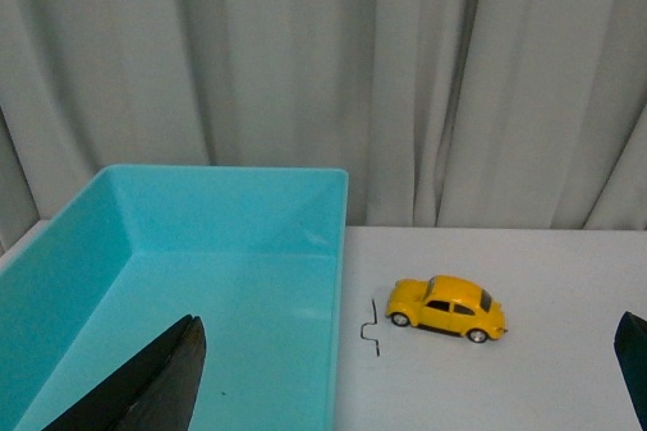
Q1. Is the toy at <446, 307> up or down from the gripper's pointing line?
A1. Down.

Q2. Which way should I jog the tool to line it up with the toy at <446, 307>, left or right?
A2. Right.

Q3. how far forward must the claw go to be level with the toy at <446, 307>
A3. Approx. 26.7 centimetres.

